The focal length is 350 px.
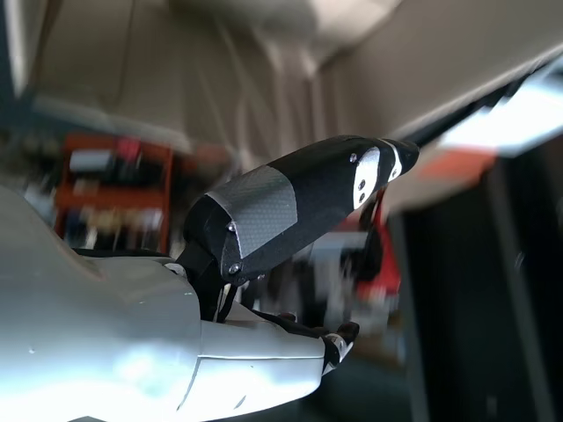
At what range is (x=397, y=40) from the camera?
0.729 feet

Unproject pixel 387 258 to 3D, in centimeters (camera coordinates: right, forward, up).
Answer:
(57.0, 190.7, -24.8)

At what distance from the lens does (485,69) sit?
173 mm

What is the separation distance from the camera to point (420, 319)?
2850 millimetres

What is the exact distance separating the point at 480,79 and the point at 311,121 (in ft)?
0.447

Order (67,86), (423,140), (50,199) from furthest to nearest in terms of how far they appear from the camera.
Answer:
(50,199) > (423,140) > (67,86)

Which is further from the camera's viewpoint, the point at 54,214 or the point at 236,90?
the point at 54,214

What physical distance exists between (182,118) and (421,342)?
120.20 inches

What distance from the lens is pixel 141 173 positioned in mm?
1510

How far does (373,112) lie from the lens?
0.770 ft

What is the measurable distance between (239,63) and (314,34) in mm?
58

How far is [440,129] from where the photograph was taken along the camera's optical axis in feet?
1.388

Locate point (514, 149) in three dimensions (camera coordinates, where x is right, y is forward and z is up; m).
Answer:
(0.325, 0.484, 0.091)

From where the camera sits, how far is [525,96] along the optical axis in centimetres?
35.1

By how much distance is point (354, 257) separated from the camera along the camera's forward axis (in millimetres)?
2057

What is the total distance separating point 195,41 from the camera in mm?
225

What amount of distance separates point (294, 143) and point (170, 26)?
0.115m

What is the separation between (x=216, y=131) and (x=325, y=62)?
0.380 ft

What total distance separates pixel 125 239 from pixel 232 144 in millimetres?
1509

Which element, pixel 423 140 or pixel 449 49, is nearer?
pixel 449 49

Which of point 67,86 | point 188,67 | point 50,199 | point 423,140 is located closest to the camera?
point 67,86

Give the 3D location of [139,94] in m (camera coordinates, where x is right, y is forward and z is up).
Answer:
(-0.084, 0.199, 0.069)

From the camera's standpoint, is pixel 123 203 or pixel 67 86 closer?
pixel 67 86
